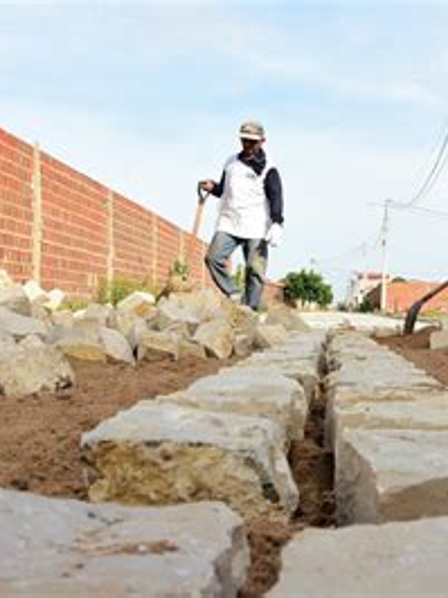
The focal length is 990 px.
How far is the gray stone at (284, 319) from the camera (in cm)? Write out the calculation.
Edges: (265, 312), (309, 328)
Physical size ≈ 38.0 cm
Size in pixels = sqrt((309 - 265)^2 + (328 - 312)^2) = 47 px
Distance = focal length * physical size / size in pixels = 990 * 38.0 / 47 = 800.4 cm
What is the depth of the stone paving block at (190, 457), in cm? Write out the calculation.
Edges: (80, 446), (289, 466)
Physical size ≈ 37.2 cm
Size in pixels = sqrt((289 - 80)^2 + (466 - 446)^2) = 210 px
Distance = focal length * physical size / size in pixels = 990 * 37.2 / 210 = 175.4 cm
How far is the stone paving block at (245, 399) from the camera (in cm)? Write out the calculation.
Edges: (176, 391), (302, 439)
Physical size ≈ 35.1 cm
Size in pixels = sqrt((302 - 176)^2 + (439 - 391)^2) = 135 px
Distance = focal length * physical size / size in pixels = 990 * 35.1 / 135 = 257.4 cm
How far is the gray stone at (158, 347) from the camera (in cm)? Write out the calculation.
Edges: (135, 346), (180, 346)
Physical size ≈ 22.3 cm
Size in pixels = 180 - 135 = 45 px
Distance = focal length * physical size / size in pixels = 990 * 22.3 / 45 = 490.6 cm
